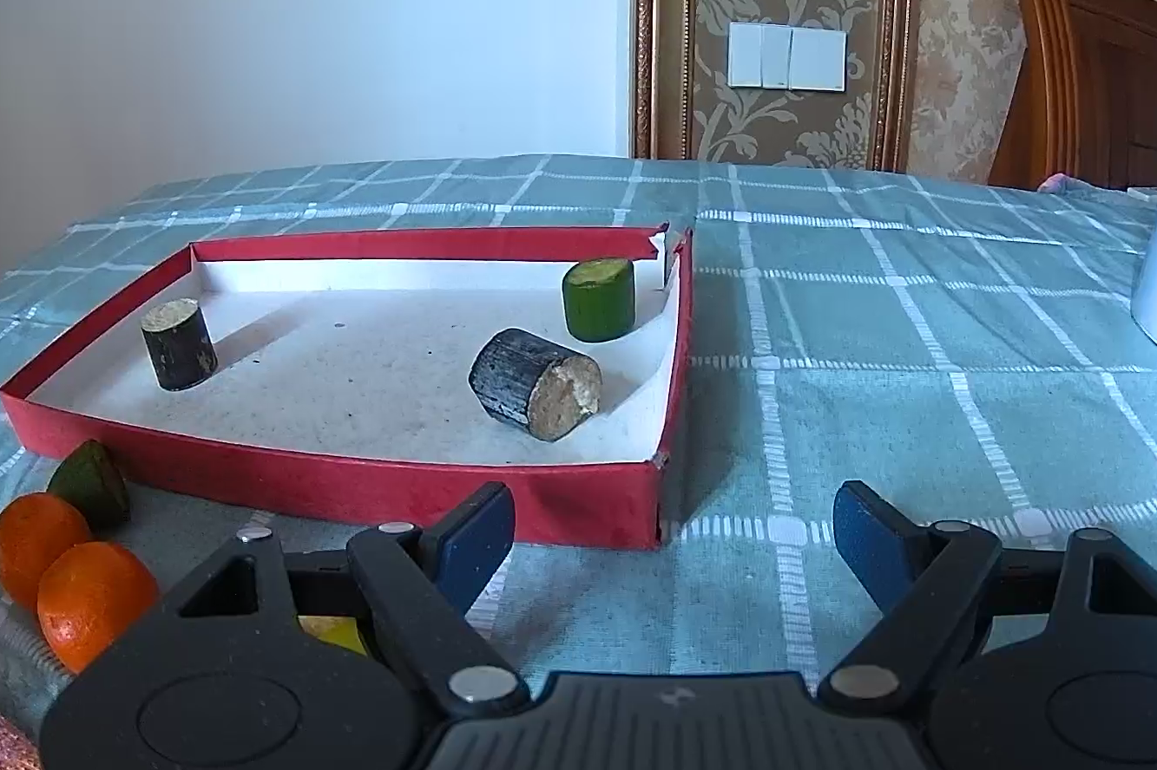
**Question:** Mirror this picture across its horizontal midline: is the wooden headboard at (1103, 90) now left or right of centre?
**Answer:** Right.

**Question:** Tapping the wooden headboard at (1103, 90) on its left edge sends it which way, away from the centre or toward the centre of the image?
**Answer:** Away from the centre.

